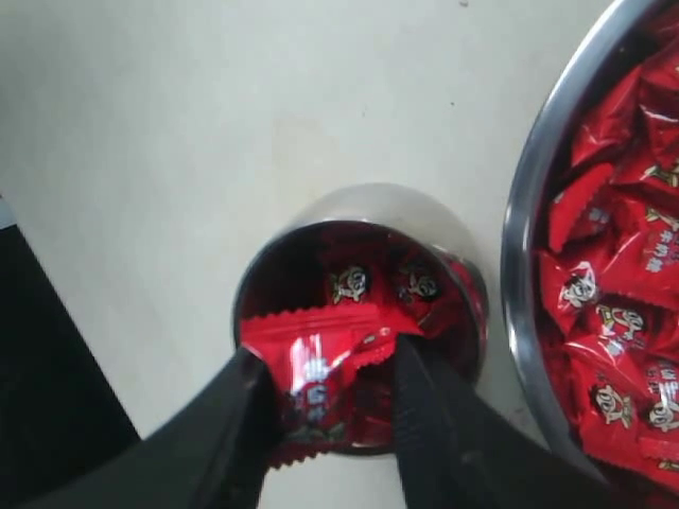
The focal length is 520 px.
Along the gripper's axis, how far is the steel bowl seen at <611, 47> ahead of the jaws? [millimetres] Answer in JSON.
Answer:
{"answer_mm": 56}
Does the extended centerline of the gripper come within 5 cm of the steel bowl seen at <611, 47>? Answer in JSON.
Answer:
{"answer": false}
